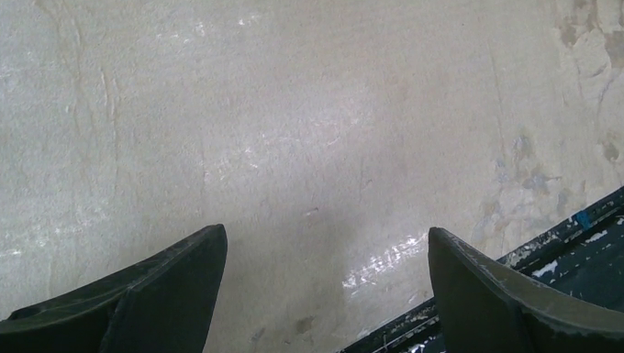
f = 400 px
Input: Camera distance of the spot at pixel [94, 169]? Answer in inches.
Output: 6.3
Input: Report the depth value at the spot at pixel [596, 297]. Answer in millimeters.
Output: 219
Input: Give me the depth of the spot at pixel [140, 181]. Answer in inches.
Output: 6.4
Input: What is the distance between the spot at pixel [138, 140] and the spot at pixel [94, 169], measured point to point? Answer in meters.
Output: 0.019
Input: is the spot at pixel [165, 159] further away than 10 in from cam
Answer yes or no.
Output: No
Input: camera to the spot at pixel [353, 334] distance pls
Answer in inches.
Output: 7.1
